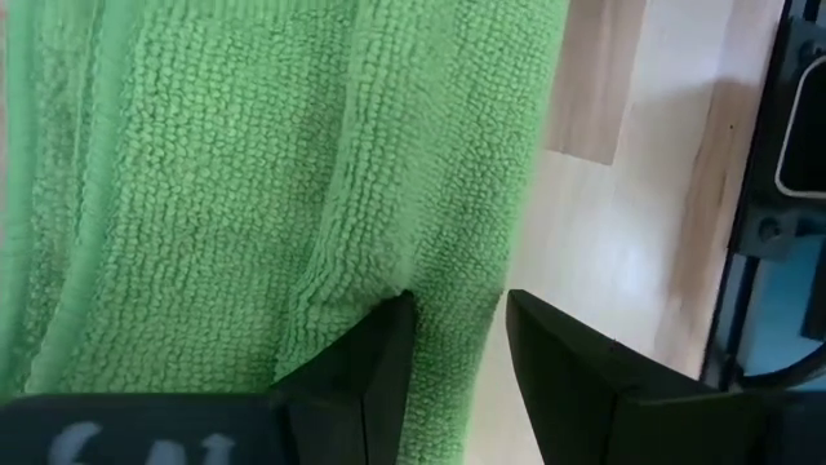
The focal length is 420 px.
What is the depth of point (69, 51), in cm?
8.0
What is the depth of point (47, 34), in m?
0.08
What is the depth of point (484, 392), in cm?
12.0
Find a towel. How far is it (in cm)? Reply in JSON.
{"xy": [451, 291], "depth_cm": 10.8}
